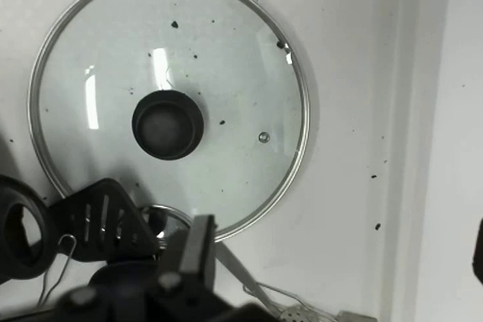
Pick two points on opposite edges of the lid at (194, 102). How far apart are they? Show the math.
True size ≈ 24.1 cm
Edges: (38, 58), (307, 134)
Apparent size = √((307 - 38)² + (134 - 58)²) = 280 px
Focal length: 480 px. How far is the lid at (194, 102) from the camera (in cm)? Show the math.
Distance = focal length × true size / apparent size = 480 × 24.1 / 280 = 41.3 cm
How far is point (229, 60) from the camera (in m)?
0.414
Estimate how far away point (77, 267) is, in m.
0.468
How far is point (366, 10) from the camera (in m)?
0.408
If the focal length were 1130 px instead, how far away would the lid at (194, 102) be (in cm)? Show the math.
Distance = focal length × true size / apparent size = 1130 × 24.1 / 280 = 97.3 cm
